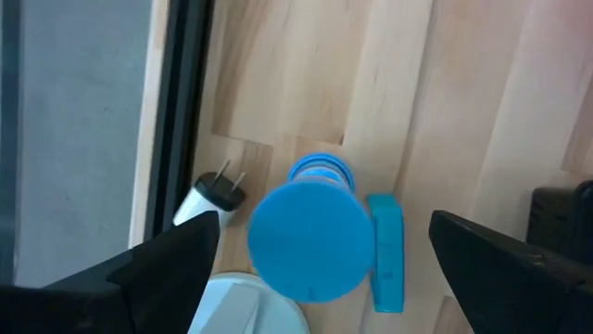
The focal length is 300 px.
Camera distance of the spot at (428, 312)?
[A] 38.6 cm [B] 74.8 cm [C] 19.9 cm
C
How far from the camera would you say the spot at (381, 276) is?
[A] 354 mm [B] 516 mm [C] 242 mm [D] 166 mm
D
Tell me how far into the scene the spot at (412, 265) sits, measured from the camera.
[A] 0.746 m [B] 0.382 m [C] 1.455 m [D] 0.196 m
D
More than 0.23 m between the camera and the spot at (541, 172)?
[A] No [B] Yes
A
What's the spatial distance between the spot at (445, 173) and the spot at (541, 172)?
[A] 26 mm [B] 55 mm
B
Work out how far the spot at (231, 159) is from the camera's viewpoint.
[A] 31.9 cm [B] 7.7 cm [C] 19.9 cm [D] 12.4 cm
C
